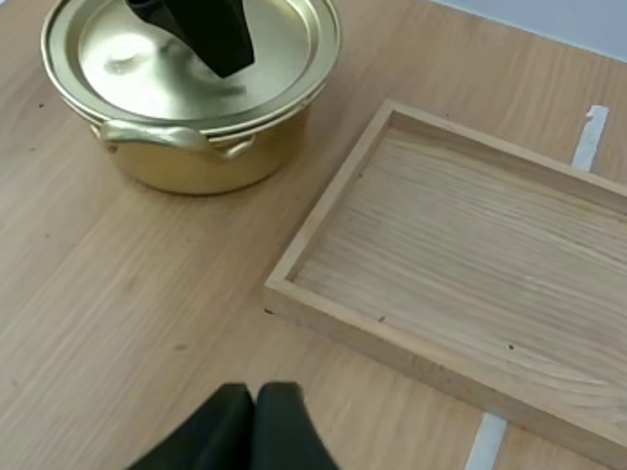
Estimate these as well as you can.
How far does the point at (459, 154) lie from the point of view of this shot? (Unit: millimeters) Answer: 435 mm.
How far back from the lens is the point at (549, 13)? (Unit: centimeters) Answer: 51.1 cm.
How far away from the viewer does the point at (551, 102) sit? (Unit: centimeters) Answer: 48.0 cm.
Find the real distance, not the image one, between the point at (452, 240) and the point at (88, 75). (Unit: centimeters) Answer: 22.4 cm.
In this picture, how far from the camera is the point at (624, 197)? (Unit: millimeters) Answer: 400 mm.
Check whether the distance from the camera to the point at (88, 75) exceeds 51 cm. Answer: No.
